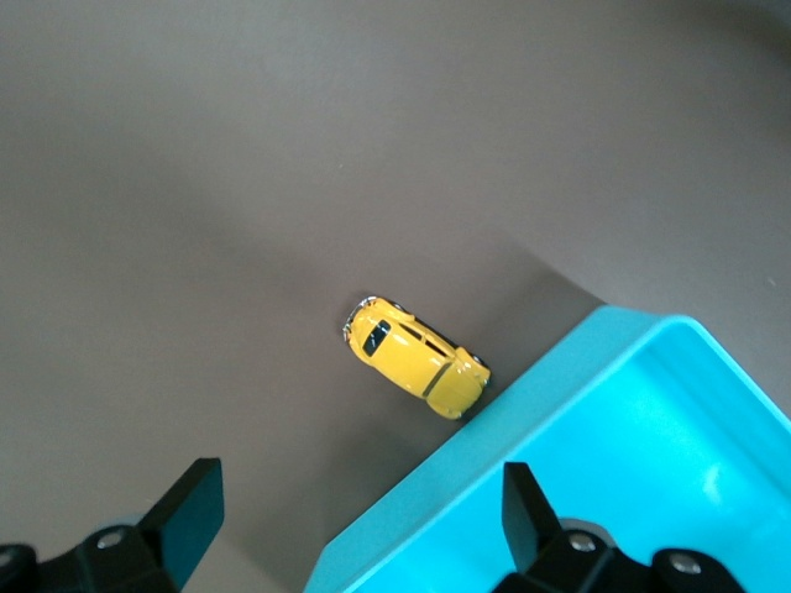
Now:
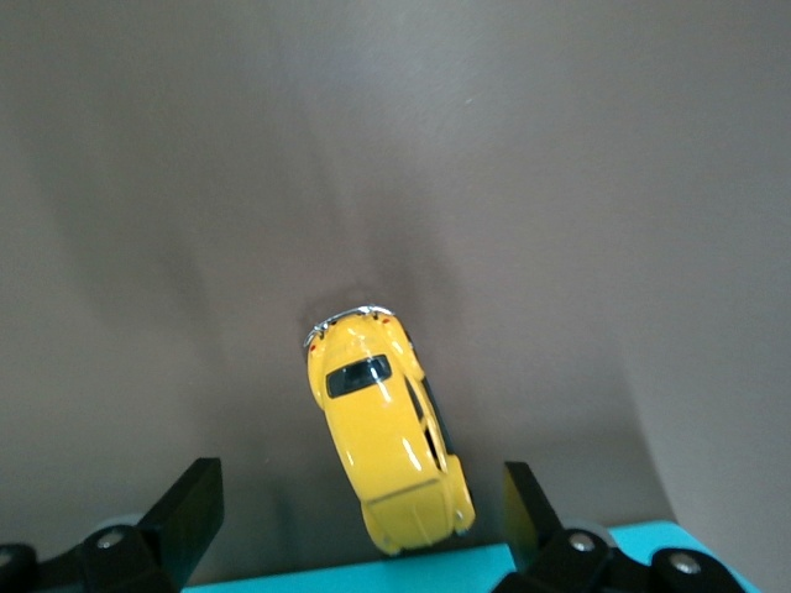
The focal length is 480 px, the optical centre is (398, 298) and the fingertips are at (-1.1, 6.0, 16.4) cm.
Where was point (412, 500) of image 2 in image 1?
[445, 381]
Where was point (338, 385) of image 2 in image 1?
[370, 348]
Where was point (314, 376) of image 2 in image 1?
[358, 352]
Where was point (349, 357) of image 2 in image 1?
[367, 331]
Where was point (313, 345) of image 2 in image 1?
[348, 338]
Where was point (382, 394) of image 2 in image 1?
[394, 338]
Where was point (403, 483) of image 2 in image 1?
[433, 375]
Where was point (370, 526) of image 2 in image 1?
[437, 409]
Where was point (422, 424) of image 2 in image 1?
[422, 341]
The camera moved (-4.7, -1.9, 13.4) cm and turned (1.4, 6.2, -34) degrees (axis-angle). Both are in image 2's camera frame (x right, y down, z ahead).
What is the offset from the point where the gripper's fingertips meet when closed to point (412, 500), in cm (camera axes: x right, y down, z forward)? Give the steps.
In image 1: (445, 381)
Lens distortion: small
Without the rotation = (445, 381) rotated by (-1.4, -6.2, 34) degrees = (338, 390)
Disparity in y = 390 - 500 = -110 px
Pixels from centre = 390 - 298 = 92 px
Depth = (focal length × move down - pixels from centre × move ahead) / disparity = (480 × (-1.9) - 92 × 13.4) / (-110) = (-912 - 1232.8) / (-110) = -2144.8 / (-110) = 19.5 cm
Right of the camera = (x - centre x) × depth / focal length = (412 - 398) × 19.5 / 480 = 0.6 cm
Down from the camera = (y - centre y) × depth / focal length = (500 - 298) × 19.5 / 480 = 8.2 cm
Offset = (right, down, depth) - fingertips = (0.6, 8.2, 19.5) - (-1.1, 6.0, 16.4) = (1.7, 2.2, 3.1) cm
Between the fingers? no
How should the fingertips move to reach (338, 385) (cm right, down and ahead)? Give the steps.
In image 1: (370, 348)
Lens distortion: small
Without the rotation = (370, 348) rotated by (-1.4, -6.2, 34) degrees = (293, 320)
Disparity in y = 320 - 385 = -65 px
Pixels from centre = 320 - 298 = 22 px
Depth = (focal length × move down - pixels from centre × move ahead) / disparity = (480 × (-1.9) - 22 × 13.4) / (-65) = (-912 - 294.8) / (-65) = -1206.8 / (-65) = 18.6 cm
Right of the camera = (x - centre x) × depth / focal length = (338 - 398) × 18.6 / 480 = -2.3 cm
Down from the camera = (y - centre y) × depth / focal length = (385 - 298) × 18.6 / 480 = 3.4 cm
Offset = (right, down, depth) - fingertips = (-2.3, 3.4, 18.6) - (-1.1, 6.0, 16.4) = (-1.2, -2.6, 2.2) cm
Between the fingers? no
